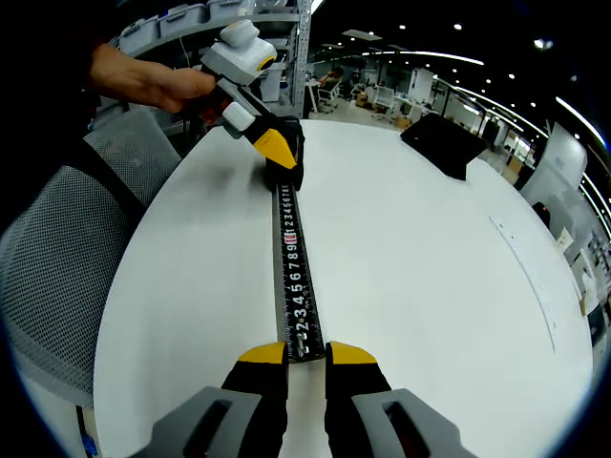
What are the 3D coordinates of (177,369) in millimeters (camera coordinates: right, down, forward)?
(-97, 94, 104)

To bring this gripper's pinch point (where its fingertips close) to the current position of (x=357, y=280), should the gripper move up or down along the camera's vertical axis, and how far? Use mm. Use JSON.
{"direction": "up", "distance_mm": 29}

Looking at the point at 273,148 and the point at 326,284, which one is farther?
the point at 273,148

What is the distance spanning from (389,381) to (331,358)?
7.0cm

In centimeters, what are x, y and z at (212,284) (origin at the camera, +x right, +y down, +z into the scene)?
(-8.1, 3.6, 15.6)

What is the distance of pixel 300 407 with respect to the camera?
0.099 metres

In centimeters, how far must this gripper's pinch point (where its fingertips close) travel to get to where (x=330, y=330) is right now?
1.9

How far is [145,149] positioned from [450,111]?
5.850m

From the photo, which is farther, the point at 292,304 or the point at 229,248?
the point at 229,248

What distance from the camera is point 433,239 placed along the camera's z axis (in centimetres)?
21.0

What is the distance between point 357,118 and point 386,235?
155.53 inches

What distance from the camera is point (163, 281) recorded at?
151mm

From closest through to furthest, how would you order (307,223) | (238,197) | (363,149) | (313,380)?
(313,380)
(307,223)
(238,197)
(363,149)

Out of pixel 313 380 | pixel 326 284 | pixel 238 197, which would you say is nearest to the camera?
pixel 313 380

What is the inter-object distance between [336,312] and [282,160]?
0.161m

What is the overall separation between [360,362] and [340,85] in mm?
5916

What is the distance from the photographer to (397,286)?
167 mm

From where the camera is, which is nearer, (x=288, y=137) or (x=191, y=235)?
(x=191, y=235)

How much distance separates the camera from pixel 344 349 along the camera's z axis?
0.301 ft

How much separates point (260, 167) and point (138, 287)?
245 mm

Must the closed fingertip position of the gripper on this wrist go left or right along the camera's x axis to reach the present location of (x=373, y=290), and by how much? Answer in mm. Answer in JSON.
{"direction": "right", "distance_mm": 52}

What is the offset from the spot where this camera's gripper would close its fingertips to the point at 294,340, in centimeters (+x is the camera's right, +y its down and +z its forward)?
(-1.2, -0.2, -1.3)

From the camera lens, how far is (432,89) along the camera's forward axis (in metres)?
3.340

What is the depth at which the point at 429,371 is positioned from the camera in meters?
0.115

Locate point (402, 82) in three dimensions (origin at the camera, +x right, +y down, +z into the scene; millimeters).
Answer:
(2500, -4258, 3680)

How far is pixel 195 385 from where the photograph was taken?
0.099 m

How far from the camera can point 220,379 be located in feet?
0.350
